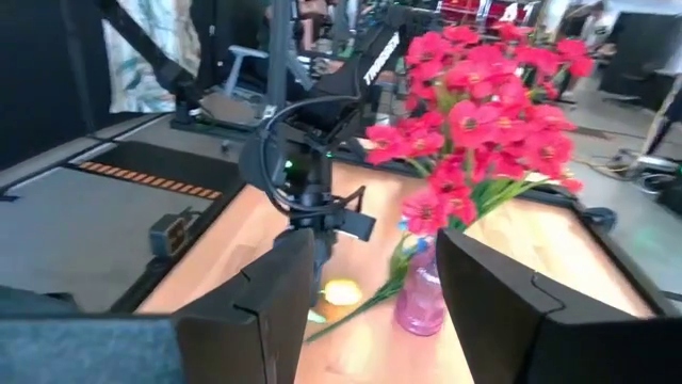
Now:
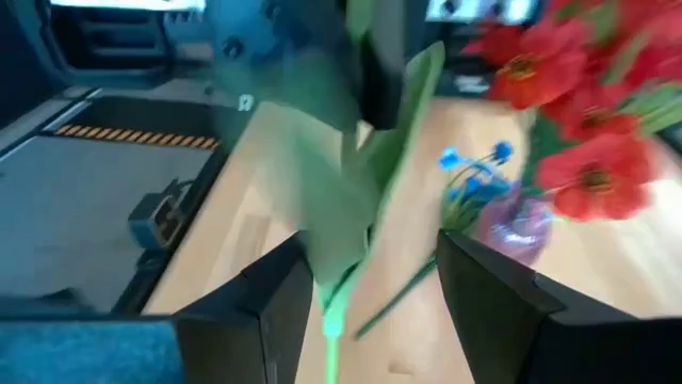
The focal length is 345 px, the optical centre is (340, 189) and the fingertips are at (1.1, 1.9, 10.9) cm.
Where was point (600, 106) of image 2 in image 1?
[453, 177]
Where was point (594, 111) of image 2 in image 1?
[449, 180]
